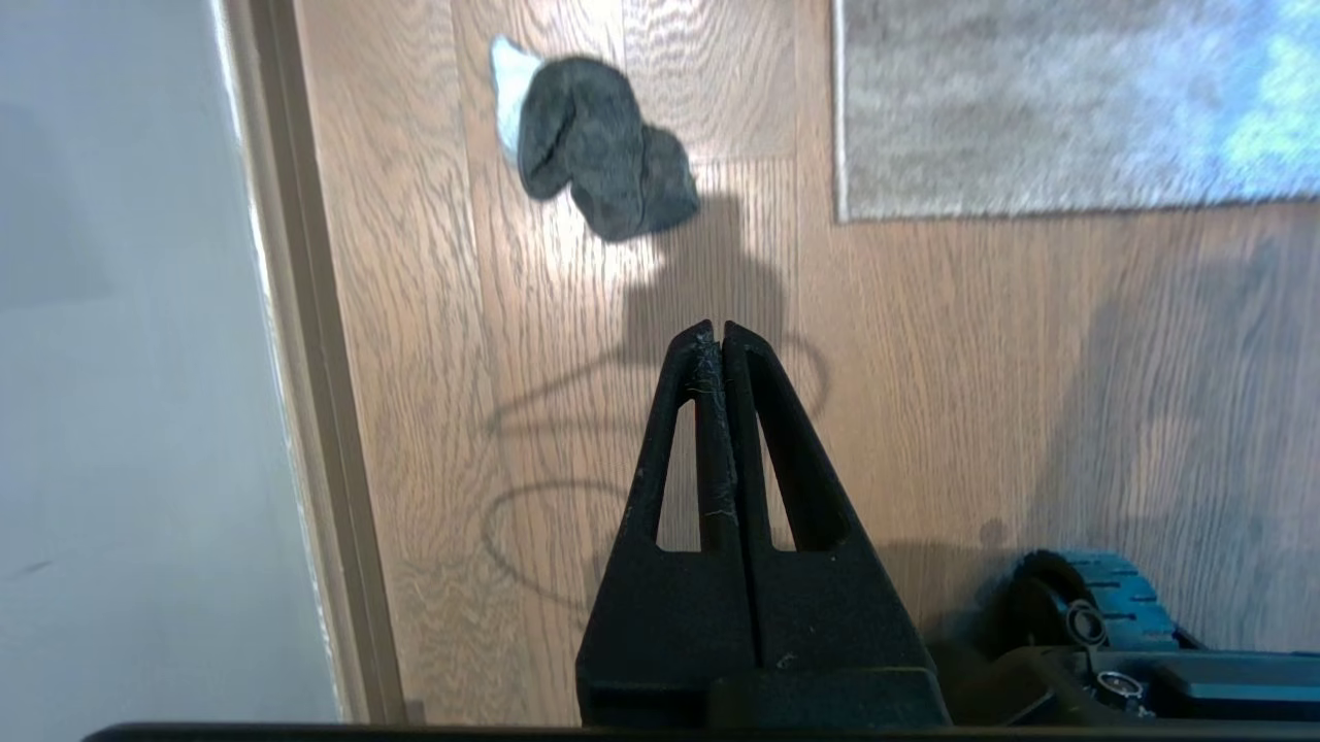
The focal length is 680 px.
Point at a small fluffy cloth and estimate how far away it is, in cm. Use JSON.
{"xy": [593, 150], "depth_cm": 44.3}
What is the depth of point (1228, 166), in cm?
50.7
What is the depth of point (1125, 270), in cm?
53.8
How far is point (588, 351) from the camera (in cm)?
55.4
